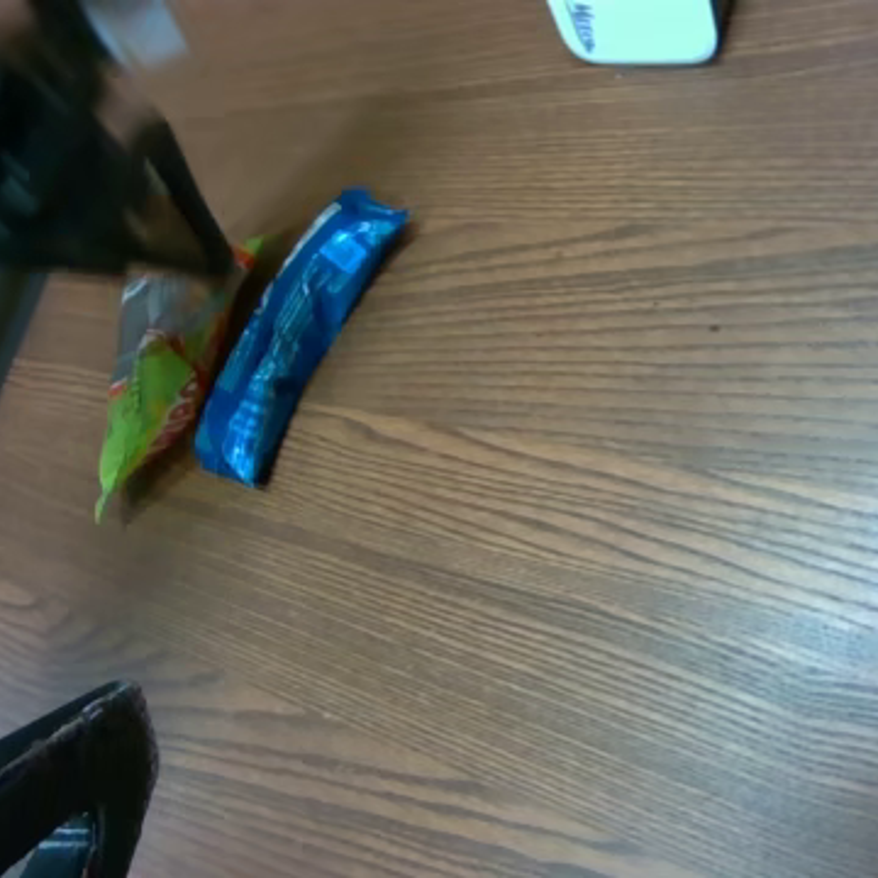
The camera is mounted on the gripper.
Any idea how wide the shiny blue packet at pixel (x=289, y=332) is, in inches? Approx. 1.8 in.
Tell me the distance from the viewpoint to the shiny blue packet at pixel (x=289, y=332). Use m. Approx. 0.457 m.
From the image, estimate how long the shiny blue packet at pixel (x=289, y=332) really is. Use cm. Approx. 18.6 cm.
